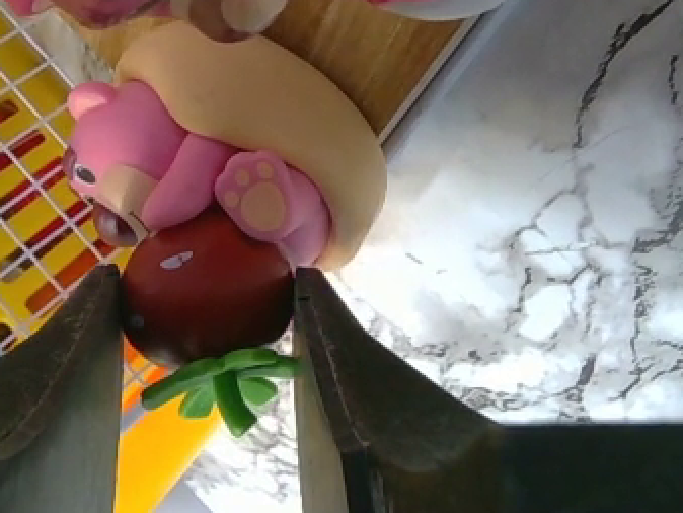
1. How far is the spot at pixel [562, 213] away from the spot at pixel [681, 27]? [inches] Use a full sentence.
Measured point to point, the spot at pixel [562, 213] and the spot at pixel [681, 27] are 1.8 in apart.
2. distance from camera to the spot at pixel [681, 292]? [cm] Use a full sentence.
Looking through the camera, the spot at pixel [681, 292] is about 14.5 cm away.
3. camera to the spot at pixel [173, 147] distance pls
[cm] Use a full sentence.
Measured from the camera, the spot at pixel [173, 147] is 13.9 cm away.
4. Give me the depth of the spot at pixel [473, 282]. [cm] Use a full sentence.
Seen from the camera, the spot at pixel [473, 282] lies at a depth of 18.4 cm.
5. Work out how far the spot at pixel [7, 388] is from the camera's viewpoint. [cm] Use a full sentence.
Seen from the camera, the spot at pixel [7, 388] lies at a depth of 8.8 cm.
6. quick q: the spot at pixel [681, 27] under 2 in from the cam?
no
